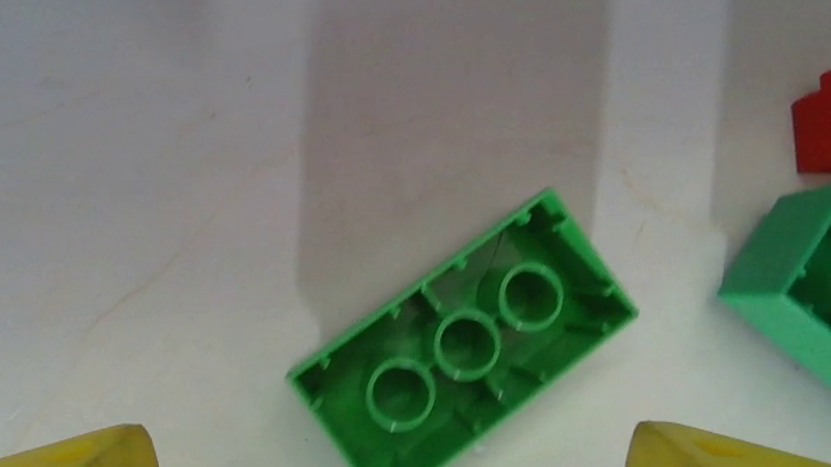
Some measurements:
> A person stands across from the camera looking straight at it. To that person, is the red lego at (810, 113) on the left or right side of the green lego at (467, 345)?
left
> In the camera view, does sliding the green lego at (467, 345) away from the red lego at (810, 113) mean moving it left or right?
left
